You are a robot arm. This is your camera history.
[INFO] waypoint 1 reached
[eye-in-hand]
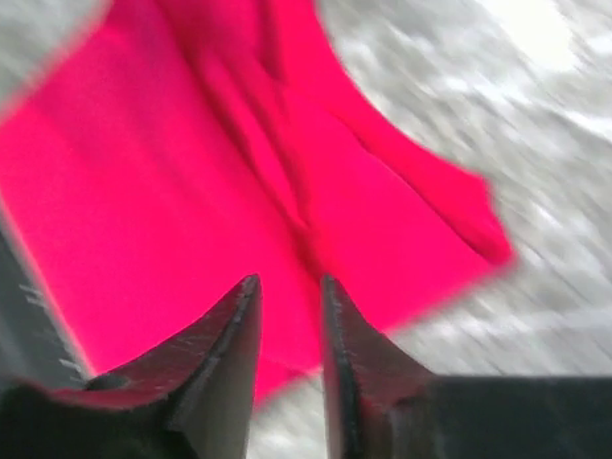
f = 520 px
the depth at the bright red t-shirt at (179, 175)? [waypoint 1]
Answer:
299 millimetres.
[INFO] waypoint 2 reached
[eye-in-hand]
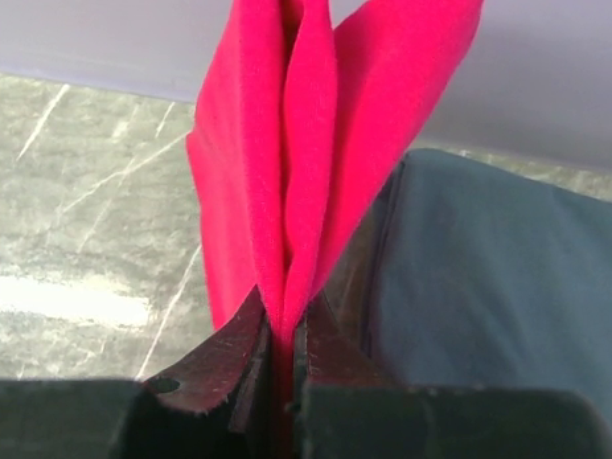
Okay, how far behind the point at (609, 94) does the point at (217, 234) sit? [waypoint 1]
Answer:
88 millimetres.
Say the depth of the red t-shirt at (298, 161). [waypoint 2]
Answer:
115 millimetres.
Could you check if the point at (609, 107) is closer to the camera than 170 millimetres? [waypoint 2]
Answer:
No.
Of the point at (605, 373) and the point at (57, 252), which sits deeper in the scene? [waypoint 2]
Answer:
The point at (57, 252).
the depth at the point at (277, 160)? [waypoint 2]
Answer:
116 millimetres.
